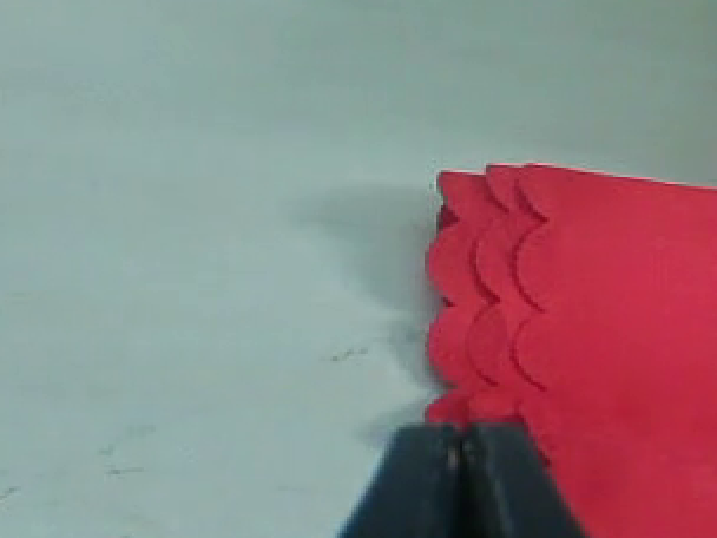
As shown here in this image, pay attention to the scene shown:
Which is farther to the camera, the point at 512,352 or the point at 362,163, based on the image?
the point at 362,163

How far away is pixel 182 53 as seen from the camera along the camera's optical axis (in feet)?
1.697

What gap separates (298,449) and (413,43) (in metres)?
0.258

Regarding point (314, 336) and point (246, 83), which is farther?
point (246, 83)

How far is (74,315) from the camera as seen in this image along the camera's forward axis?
1.257ft

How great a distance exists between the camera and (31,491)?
32.8 centimetres

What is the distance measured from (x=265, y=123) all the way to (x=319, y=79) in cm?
4.6

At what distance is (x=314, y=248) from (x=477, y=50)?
0.174m

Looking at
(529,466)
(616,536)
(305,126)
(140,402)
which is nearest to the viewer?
(529,466)

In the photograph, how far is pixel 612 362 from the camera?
14.65 inches

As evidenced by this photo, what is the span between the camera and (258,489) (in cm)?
33.2

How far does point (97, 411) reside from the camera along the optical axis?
352 millimetres

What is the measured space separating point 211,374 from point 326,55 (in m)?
0.209

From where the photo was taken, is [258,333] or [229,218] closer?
[258,333]

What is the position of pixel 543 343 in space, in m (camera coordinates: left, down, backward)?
(-0.061, 0.024, -0.378)

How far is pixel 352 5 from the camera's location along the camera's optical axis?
56.8 cm

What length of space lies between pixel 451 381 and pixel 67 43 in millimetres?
254

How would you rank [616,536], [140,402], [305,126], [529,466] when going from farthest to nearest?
[305,126] → [140,402] → [616,536] → [529,466]

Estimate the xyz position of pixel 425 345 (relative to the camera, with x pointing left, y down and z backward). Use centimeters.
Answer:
(-2.2, 2.5, -38.3)

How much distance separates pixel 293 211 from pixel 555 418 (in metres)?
0.135

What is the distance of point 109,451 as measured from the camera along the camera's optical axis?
34.0cm

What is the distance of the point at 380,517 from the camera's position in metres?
0.096

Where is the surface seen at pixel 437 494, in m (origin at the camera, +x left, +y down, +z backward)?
(-0.007, 0.019, -0.100)
